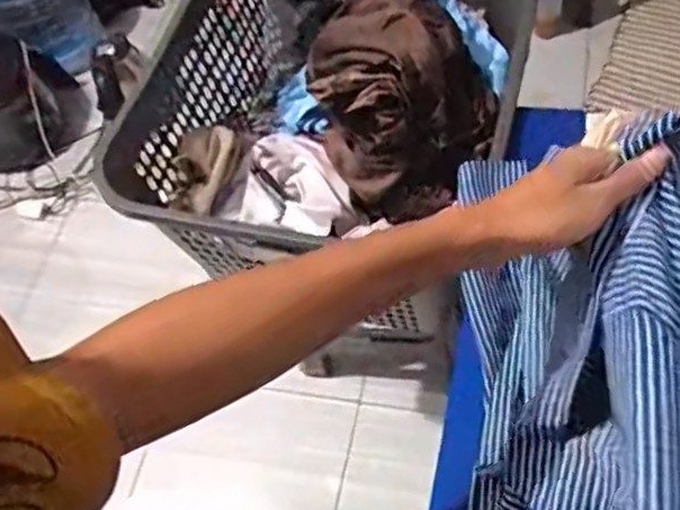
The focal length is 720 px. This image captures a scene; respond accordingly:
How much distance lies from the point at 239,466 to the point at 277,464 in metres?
0.08

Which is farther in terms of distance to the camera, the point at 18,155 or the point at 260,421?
the point at 18,155

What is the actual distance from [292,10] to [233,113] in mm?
184

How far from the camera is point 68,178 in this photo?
6.157 ft

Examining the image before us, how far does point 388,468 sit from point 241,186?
0.78 metres

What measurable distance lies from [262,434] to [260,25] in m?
0.83

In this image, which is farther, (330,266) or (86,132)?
(86,132)

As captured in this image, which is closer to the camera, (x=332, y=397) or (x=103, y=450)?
(x=103, y=450)

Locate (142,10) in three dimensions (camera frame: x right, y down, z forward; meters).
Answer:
(-0.571, -0.715, 2.199)

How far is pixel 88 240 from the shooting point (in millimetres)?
1840

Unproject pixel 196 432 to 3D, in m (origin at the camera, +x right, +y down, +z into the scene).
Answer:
(-0.286, 0.361, 1.511)

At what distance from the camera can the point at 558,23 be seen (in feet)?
6.23

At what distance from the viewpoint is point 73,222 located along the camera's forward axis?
1.83 meters

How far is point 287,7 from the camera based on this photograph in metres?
1.10

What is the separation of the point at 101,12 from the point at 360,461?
150.7 cm

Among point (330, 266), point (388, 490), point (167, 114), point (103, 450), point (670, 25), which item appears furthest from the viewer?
point (670, 25)

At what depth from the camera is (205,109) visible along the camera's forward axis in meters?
1.01

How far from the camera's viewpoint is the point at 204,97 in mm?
1005

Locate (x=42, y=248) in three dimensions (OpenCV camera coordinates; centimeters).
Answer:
(-70.8, -1.6, 183.5)

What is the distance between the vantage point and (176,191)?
37.68 inches

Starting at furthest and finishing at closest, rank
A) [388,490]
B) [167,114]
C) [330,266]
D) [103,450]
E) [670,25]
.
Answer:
[670,25] → [388,490] → [167,114] → [330,266] → [103,450]

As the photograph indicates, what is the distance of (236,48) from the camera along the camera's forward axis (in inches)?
41.30

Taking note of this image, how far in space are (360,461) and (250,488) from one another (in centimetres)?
22.6
